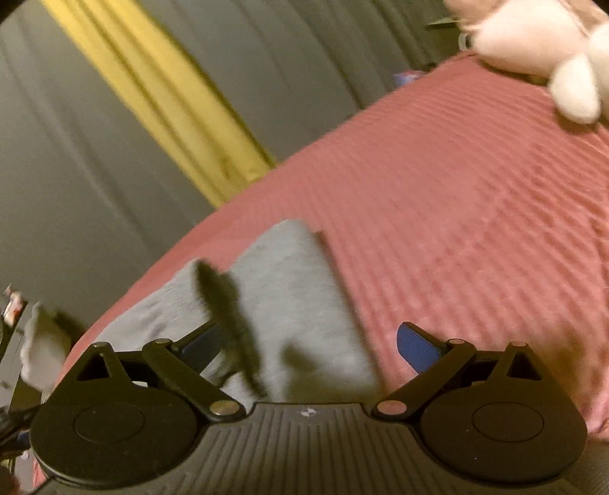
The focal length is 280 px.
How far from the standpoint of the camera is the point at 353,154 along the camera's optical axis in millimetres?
402

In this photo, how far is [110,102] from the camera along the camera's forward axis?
2.708ft

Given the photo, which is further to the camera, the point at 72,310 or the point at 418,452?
the point at 72,310

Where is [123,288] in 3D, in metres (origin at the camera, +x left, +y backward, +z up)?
(0.893, -1.211, -0.160)

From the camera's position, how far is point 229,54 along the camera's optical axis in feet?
2.765

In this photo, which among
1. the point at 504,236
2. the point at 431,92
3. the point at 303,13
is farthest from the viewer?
the point at 303,13

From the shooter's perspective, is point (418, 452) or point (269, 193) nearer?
point (418, 452)

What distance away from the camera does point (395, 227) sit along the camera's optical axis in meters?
0.262

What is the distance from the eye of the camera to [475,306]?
17.2 centimetres

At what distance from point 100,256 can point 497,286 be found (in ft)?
4.677

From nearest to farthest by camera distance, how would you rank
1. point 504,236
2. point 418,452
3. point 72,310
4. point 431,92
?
point 418,452 < point 504,236 < point 431,92 < point 72,310

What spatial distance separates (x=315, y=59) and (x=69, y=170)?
3.652ft

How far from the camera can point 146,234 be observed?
1.114 m

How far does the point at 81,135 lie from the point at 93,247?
510 mm

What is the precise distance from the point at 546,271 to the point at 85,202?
1.406 metres

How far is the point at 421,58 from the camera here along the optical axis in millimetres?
981

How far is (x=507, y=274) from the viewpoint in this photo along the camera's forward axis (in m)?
0.169

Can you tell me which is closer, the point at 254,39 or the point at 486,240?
the point at 486,240

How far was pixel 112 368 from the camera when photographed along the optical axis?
0.205ft

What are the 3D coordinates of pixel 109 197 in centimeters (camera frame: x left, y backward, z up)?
(82.0, -99.5, 24.7)

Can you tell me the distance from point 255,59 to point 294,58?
0.149 m

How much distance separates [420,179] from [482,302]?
16.1cm

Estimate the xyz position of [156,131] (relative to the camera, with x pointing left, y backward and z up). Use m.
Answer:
(0.576, -0.938, 0.485)
